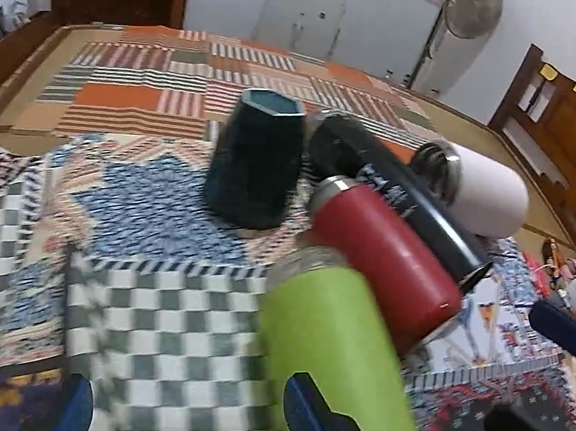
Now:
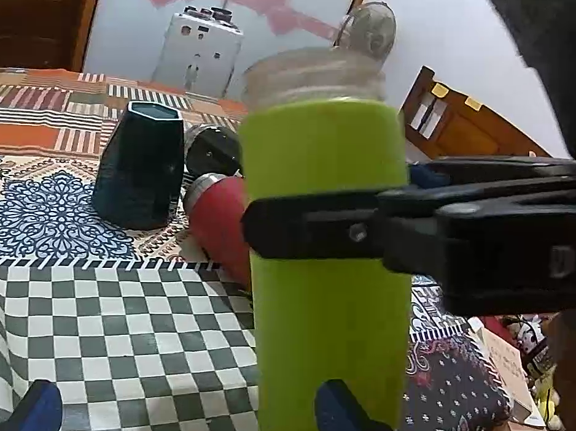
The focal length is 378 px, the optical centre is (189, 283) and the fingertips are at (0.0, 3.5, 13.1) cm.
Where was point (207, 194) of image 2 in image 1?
[333, 202]
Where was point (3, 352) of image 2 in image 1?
[103, 377]
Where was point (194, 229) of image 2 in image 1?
[317, 237]
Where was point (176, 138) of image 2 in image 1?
[297, 131]
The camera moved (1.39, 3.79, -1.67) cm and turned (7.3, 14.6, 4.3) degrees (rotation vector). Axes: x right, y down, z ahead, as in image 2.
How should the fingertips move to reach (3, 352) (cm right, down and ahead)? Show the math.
Same point in image 1: (103, 377)
Lens distortion: large, but it mostly cancels out here
With the camera's turn undone = (103, 377) rotated by (-7.3, -14.6, -4.3) degrees = (-3, 454)
Shift in y = 454 − 352 = 102 px
Pixels from centre = 454 − 283 = 171 px
Depth = (focal length × move down − pixels from centre × move ahead) / shift = (378 × 3.79 − 171 × (-1.67)) / 102 = (1432.62 − (-285.57)) / 102 = 1718.19 / 102 = 16.8 cm
Right of the camera ≈ -9.1 cm
Down from the camera ≈ 3.4 cm
From the fingertips = (right, down, depth) − fingertips = (-9.1, 3.4, 16.8) − (0.0, 3.5, 13.1) = (-9.1, -0.1, 3.7) cm
Is that point where the fingertips would close? no
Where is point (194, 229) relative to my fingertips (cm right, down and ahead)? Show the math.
Same point in image 1: (317, 237)
Lens distortion: small
With the camera's turn undone = (317, 237) rotated by (-7.3, -14.6, -4.3) degrees = (214, 281)
Shift in y = 281 − 229 = 52 px
Pixels from centre = 281 − 283 = -2 px
Depth = (focal length × move down − pixels from centre × move ahead) / shift = (378 × 3.79 − (-2) × (-1.67)) / 52 = (1432.62 − 3.34) / 52 = 1429.28 / 52 = 27.5 cm
Right of the camera = (x − centre x) × depth / focal length = (194 − 189) × 27.5 / 378 = 0.4 cm
Down from the camera = (y − centre y) × depth / focal length = (229 − 283) × 27.5 / 378 = -3.9 cm
From the fingertips = (right, down, depth) − fingertips = (0.4, -3.9, 27.5) − (0.0, 3.5, 13.1) = (0.4, -7.4, 14.4) cm
Is that point where the fingertips would close? no
